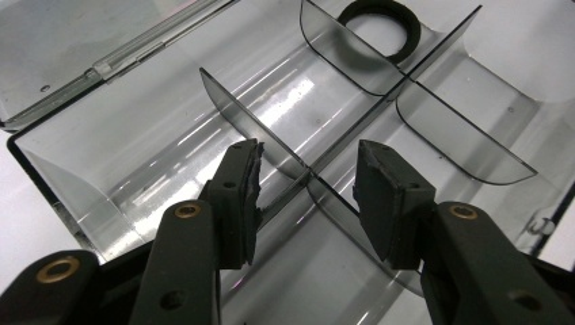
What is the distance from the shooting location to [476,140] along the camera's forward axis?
0.113 m

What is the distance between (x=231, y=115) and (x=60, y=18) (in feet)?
0.368

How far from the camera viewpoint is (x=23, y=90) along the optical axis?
0.445 ft

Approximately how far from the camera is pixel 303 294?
10.9 cm

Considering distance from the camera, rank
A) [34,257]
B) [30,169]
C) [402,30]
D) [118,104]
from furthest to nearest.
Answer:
[402,30], [118,104], [34,257], [30,169]

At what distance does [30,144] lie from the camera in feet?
0.273

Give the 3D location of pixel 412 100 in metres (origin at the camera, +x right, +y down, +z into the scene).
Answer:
(0.054, -0.026, 0.125)

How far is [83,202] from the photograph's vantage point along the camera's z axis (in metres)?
0.116

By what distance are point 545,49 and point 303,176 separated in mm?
167

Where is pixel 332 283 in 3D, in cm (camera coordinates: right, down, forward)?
(1.8, 4.6, 11.1)

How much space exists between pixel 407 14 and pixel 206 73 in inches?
4.62

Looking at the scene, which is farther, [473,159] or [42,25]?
[42,25]

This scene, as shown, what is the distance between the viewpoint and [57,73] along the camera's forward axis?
0.139 m

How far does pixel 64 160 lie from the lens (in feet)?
0.406

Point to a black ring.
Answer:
(381, 26)

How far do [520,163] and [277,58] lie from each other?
113 mm

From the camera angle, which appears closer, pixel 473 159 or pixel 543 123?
pixel 473 159

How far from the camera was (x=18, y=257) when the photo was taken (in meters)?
0.110
